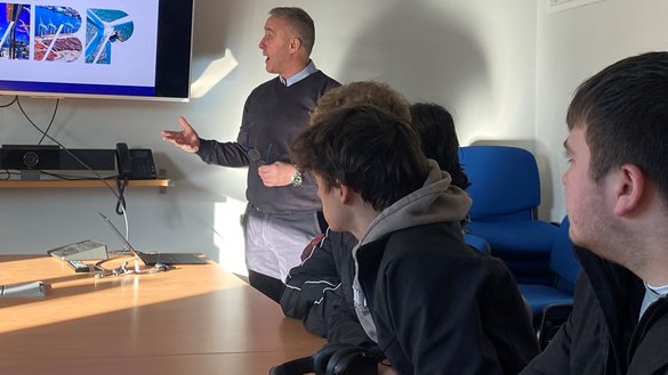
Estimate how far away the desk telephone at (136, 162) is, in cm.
503.5
